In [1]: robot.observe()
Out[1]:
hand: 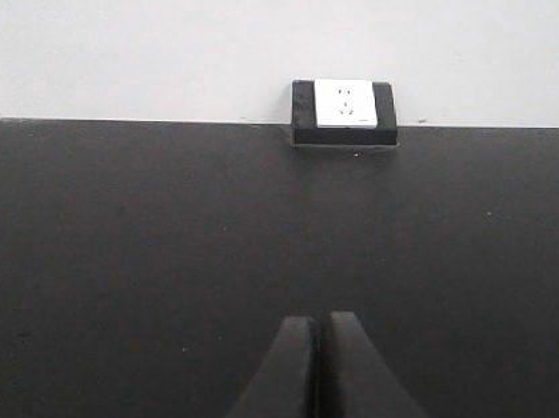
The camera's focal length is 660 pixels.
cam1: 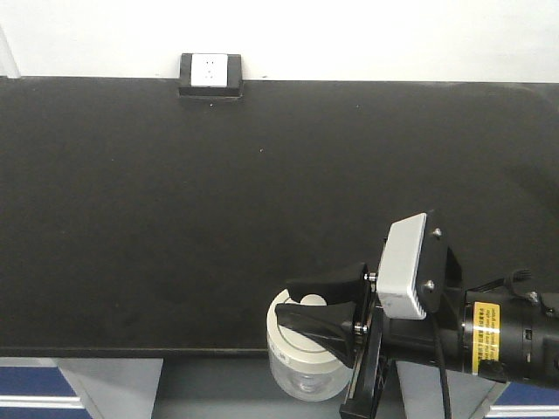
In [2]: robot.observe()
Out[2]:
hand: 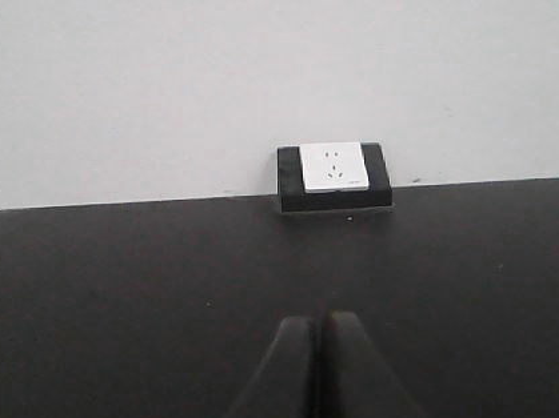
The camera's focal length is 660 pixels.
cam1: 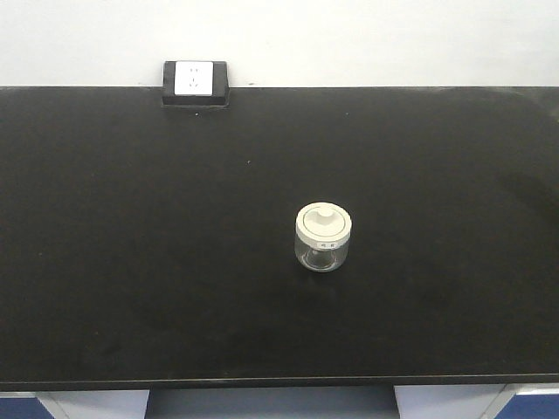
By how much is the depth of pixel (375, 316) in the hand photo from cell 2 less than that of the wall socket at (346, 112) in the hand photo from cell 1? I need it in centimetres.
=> 33.7 cm.
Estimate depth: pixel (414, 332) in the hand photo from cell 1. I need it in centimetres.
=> 52.2 cm.
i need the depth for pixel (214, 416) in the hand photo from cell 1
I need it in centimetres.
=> 43.9 cm.
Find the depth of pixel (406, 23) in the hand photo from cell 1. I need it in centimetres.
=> 92.6 cm.
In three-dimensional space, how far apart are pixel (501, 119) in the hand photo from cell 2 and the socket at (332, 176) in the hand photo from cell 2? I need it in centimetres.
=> 26.7 cm.
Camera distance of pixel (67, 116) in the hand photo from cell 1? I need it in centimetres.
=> 98.2 cm.
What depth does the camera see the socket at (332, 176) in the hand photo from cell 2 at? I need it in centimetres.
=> 86.3 cm.
